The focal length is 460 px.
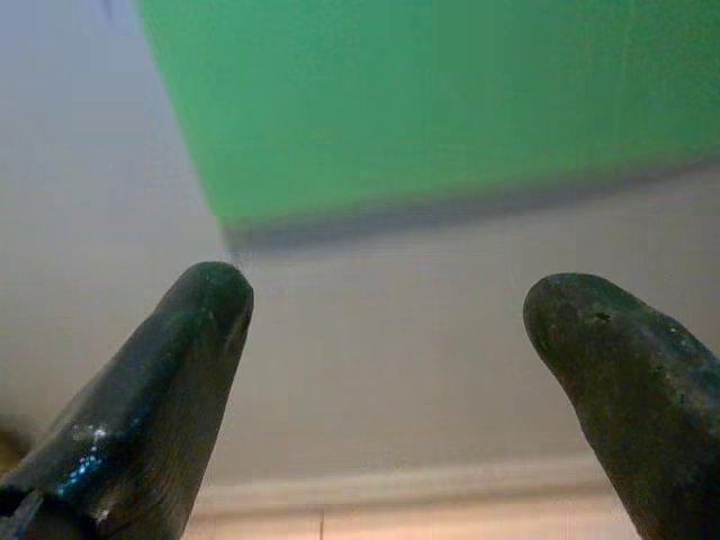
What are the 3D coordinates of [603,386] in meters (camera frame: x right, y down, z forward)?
(0.042, 0.021, 0.076)

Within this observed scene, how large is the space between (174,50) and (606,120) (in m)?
0.387

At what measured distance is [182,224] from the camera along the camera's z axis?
1.599 ft

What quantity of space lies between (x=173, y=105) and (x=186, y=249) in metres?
0.163

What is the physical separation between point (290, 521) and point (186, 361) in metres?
0.875

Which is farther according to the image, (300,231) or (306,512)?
(306,512)

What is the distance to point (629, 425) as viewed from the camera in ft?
0.232

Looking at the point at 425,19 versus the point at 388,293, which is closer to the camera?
the point at 425,19

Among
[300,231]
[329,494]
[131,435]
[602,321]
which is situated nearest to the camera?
[131,435]

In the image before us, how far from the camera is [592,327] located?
0.078 m

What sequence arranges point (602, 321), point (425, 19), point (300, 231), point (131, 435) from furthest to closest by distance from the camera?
point (300, 231), point (425, 19), point (602, 321), point (131, 435)

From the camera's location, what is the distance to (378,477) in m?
0.773

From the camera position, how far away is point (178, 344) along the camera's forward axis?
0.068 metres

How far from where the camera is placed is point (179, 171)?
1.486ft

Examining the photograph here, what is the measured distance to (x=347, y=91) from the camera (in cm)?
39.6

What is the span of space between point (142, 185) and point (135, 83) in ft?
0.332

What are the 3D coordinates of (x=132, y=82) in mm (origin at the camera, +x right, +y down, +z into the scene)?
(-202, -162, 405)

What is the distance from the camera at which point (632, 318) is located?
0.074m

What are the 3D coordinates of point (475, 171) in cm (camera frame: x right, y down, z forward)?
(11.3, -9.0, 44.0)

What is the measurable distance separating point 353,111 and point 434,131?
0.250 feet

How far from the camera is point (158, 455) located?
6.1 cm

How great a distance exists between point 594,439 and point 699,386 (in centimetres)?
2.5

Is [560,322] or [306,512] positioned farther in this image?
[306,512]
